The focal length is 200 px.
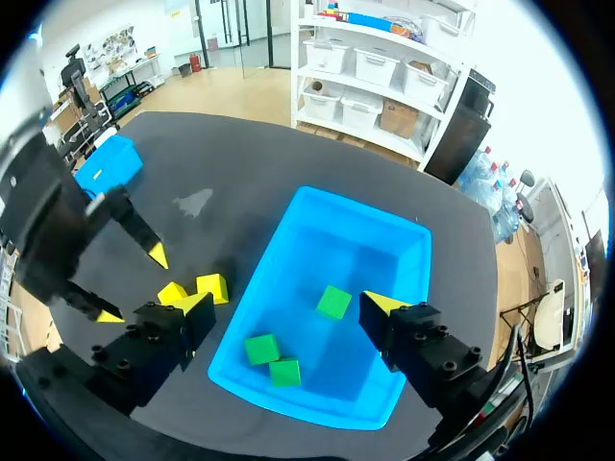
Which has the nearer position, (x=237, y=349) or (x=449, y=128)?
(x=237, y=349)

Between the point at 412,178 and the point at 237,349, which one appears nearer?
the point at 237,349

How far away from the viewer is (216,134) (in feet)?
1.354

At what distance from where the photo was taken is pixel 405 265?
230 mm

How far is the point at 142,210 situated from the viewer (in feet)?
1.003

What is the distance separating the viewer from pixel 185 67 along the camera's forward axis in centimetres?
264.3

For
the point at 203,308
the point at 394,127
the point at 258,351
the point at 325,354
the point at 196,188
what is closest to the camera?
the point at 203,308

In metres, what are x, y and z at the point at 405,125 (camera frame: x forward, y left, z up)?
(1.232, -0.821, 0.743)

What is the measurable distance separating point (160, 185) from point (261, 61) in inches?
134.23

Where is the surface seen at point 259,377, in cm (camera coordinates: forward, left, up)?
(18.0, 4.0, -17.4)

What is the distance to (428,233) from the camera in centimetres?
20.0

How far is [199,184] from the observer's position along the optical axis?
33.4 cm

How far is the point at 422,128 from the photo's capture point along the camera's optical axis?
4.092 feet

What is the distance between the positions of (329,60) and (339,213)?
51.94 inches

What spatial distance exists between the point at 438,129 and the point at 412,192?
114.9cm

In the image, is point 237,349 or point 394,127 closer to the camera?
point 237,349

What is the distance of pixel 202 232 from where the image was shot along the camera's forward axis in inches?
11.18

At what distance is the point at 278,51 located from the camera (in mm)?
2315

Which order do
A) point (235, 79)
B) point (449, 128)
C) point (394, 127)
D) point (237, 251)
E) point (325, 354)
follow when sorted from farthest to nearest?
point (235, 79), point (394, 127), point (449, 128), point (237, 251), point (325, 354)

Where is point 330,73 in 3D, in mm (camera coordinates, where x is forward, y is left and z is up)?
(1069, -231, 1009)

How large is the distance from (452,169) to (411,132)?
0.451 metres

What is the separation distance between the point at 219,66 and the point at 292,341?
4290 millimetres

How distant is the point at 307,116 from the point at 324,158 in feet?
4.258
